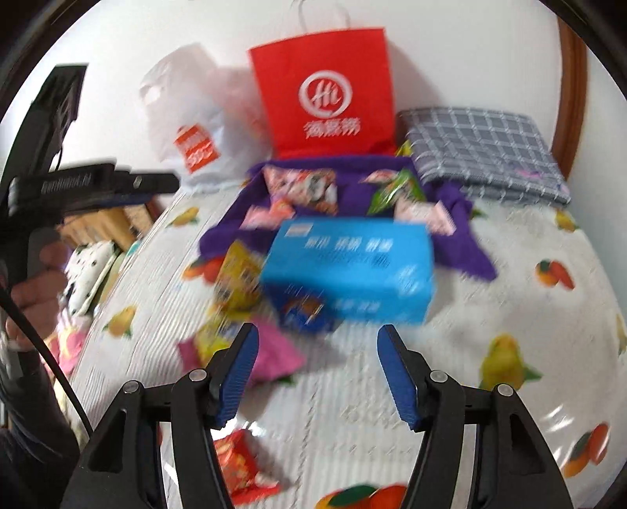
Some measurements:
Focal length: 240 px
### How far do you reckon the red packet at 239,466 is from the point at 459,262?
around 293 mm

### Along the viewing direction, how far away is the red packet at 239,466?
around 131 mm

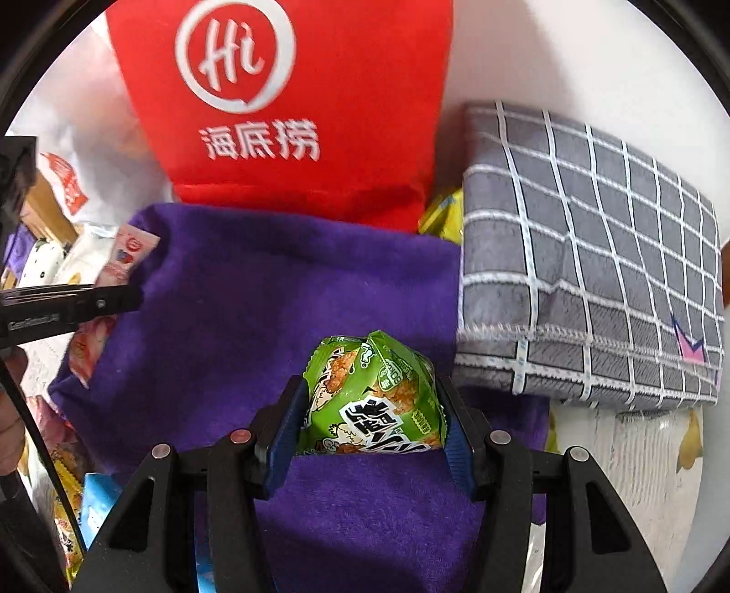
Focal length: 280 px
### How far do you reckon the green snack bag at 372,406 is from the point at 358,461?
around 71 mm

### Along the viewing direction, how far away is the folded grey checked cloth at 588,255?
around 135 mm

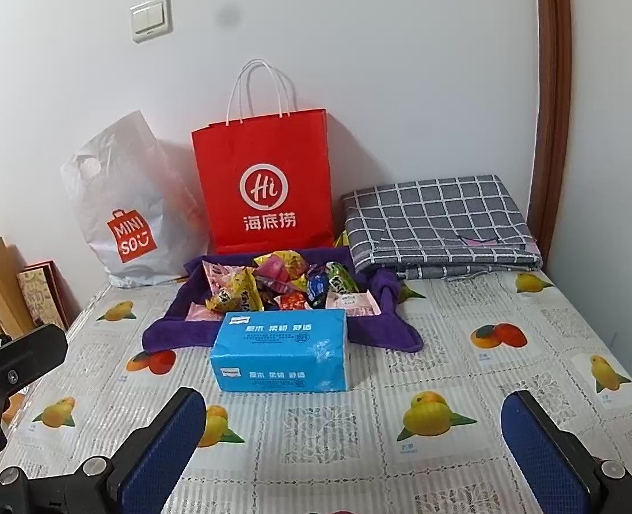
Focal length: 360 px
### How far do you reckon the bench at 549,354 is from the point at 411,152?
around 469 mm

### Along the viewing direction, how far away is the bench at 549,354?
around 374 mm

